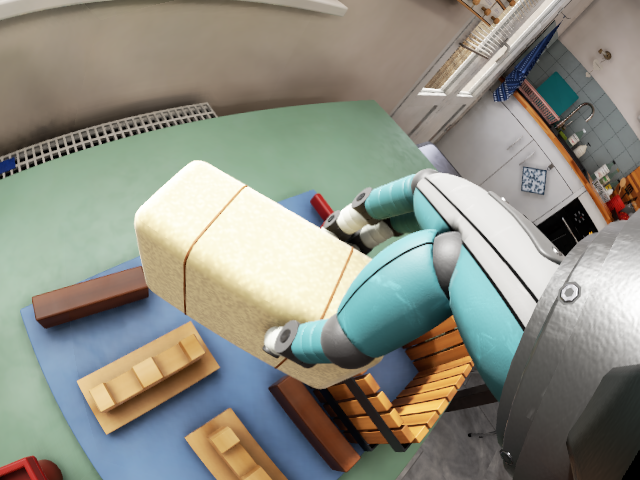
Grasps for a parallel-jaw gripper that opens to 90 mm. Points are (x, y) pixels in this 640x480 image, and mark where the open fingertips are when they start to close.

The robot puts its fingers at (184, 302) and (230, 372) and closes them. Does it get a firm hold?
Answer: No

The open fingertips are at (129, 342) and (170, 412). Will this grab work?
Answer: Yes

